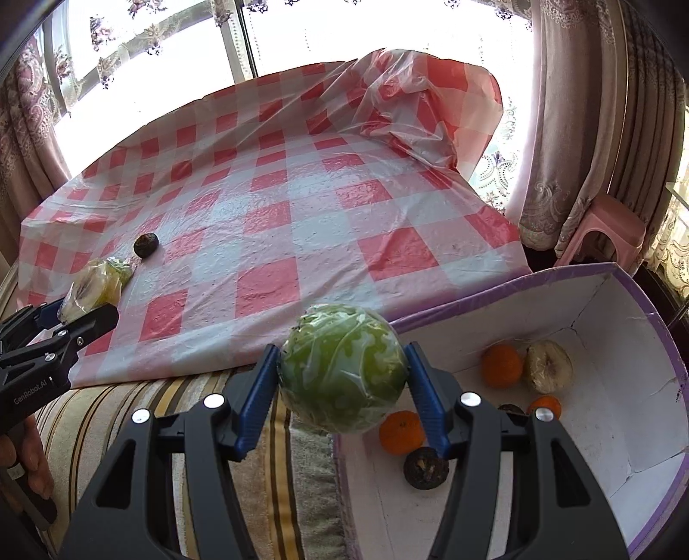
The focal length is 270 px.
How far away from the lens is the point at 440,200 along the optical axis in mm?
271

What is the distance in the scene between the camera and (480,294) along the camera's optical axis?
0.175 meters

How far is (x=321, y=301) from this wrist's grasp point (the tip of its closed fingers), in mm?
77

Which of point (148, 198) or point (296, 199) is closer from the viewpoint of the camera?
point (296, 199)

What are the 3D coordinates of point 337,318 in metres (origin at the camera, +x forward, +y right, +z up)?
(0.106, -0.002, -0.014)

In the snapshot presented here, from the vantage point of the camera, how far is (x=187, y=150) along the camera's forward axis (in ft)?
1.671

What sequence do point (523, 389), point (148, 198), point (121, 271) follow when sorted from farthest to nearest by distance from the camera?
1. point (148, 198)
2. point (121, 271)
3. point (523, 389)

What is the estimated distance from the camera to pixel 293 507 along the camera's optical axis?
10.7cm

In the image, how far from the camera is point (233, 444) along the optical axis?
62mm

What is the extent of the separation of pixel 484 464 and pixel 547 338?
29.6 centimetres

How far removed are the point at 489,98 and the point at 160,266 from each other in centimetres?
49.8

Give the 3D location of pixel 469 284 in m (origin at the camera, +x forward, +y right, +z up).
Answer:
(0.188, 0.097, 0.000)

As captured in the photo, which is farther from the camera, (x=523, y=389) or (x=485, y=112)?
(x=485, y=112)

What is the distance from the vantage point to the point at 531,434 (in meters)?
0.055

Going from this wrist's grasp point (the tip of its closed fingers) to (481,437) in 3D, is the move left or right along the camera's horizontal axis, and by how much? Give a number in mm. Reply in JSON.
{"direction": "right", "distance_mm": 37}

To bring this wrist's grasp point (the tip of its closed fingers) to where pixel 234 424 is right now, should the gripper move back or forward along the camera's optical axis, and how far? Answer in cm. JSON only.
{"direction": "back", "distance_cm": 6.0}

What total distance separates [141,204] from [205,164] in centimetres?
18.1

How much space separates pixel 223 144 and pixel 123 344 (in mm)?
505

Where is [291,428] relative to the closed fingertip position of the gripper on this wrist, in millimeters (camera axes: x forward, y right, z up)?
(23, -35, -58)

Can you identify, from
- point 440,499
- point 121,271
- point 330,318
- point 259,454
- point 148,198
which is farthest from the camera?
point 148,198

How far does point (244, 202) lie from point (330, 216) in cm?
14.2

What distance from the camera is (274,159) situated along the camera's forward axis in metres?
0.442

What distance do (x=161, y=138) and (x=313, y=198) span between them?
21.68 inches

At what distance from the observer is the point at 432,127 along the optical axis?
0.957 feet

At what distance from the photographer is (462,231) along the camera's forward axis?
0.230 meters

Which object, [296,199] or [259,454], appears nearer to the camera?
[259,454]

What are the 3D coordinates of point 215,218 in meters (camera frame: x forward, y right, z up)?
(0.321, -0.171, 0.088)
